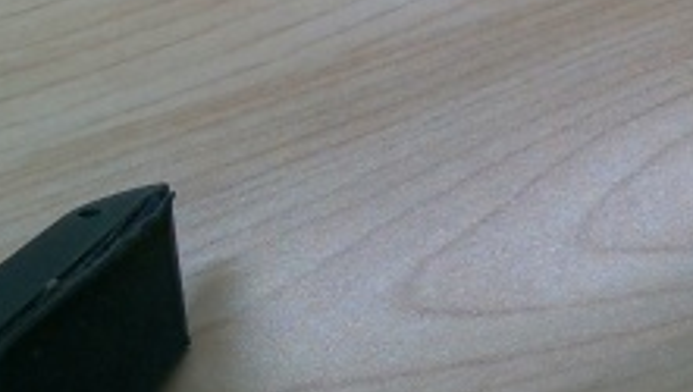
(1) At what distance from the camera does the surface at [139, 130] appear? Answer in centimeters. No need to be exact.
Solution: 12
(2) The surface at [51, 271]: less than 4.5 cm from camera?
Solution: No.
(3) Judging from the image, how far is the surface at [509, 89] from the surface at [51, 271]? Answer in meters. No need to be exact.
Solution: 0.07
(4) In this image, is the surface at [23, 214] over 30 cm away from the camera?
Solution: No.
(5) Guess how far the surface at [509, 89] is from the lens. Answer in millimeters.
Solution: 113
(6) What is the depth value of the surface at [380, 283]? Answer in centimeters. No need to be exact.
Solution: 10
